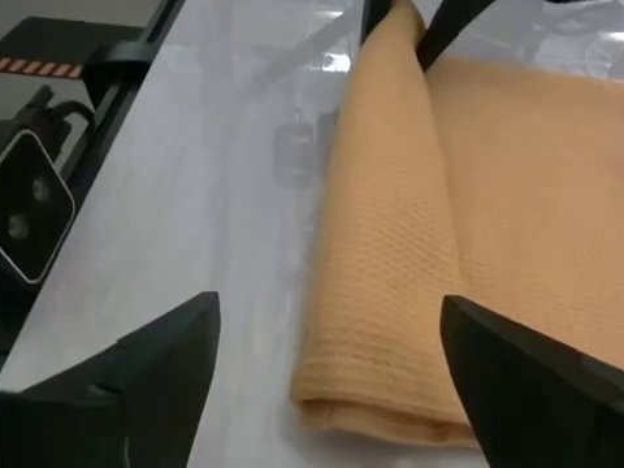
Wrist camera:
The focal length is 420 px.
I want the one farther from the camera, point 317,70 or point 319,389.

point 317,70

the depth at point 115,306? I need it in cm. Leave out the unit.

14.9

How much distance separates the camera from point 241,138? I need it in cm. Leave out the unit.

21.9

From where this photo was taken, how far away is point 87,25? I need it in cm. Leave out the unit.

188.1

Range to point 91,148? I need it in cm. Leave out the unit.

20.2

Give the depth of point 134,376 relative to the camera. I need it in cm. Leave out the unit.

6.1

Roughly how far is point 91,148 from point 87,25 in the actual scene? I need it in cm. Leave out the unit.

212.6

